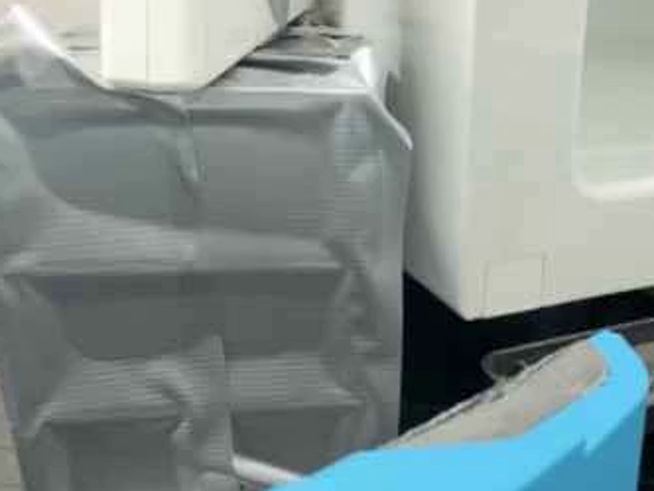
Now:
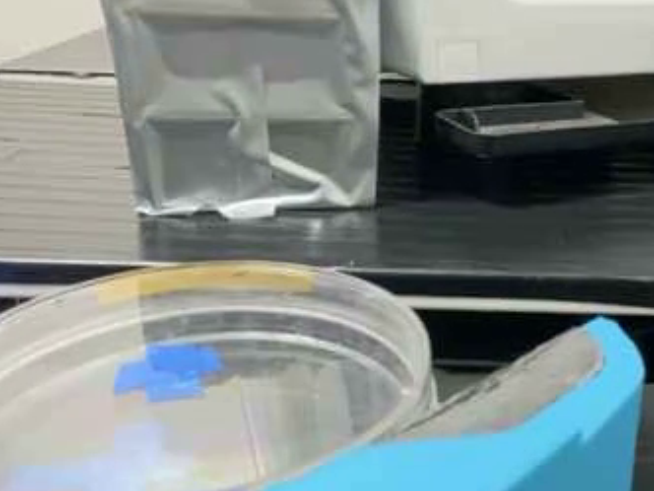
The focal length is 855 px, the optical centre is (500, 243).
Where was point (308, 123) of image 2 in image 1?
[294, 412]
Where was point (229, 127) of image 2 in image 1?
[172, 426]
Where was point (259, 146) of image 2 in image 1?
[218, 449]
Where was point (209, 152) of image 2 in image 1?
[142, 456]
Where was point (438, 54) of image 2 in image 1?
[486, 281]
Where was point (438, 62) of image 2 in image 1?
[486, 291]
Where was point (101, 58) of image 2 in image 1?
hidden
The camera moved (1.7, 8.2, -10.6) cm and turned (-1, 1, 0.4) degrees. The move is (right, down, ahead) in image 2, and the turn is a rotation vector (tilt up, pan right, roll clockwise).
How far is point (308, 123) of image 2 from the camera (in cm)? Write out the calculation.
Match in image 1: (294, 412)
Lens distortion: small
Without the rotation = (294, 412) rotated by (1, -1, -0.4) degrees = (280, 399)
Parallax in y = 399 - 123 = 276 px
Pixels from centre = 399 - 243 = 156 px
Depth = (focal length * move down - pixels from centre * move ahead) / parallax = (855 * 8.2 - 156 * (-10.6)) / 276 = (7011 - (-1653.6)) / 276 = 8664.6 / 276 = 31.4 cm
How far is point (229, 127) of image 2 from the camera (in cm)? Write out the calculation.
Match in image 1: (172, 426)
Lens distortion: small
Without the rotation = (172, 426) rotated by (1, -1, -0.4) degrees = (157, 414)
Parallax in y = 414 - 127 = 287 px
Pixels from centre = 414 - 243 = 171 px
Depth = (focal length * move down - pixels from centre * move ahead) / parallax = (855 * 8.2 - 171 * (-10.6)) / 287 = (7011 - (-1812.6)) / 287 = 8823.6 / 287 = 30.7 cm
